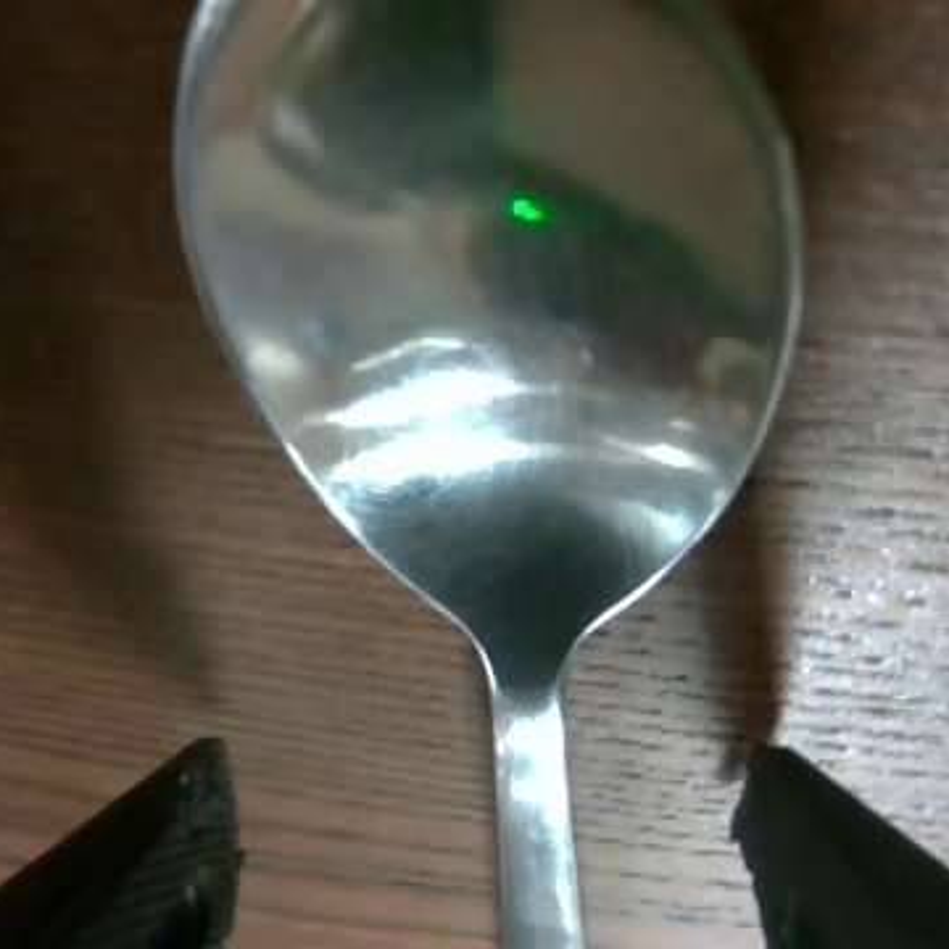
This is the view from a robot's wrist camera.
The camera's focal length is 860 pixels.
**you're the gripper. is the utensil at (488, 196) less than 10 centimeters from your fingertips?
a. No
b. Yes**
b

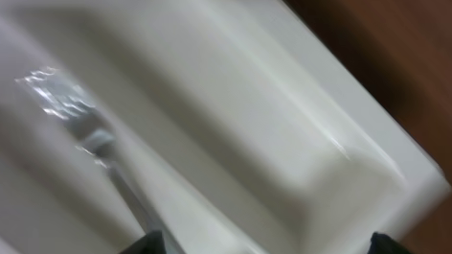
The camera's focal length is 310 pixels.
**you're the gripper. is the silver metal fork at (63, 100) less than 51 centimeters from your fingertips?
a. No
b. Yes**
b

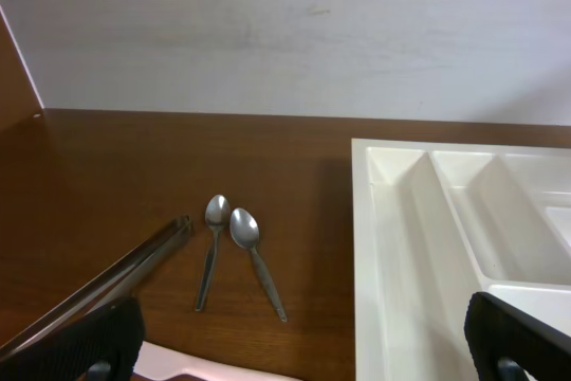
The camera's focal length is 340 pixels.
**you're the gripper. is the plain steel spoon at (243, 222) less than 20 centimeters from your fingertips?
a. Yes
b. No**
b

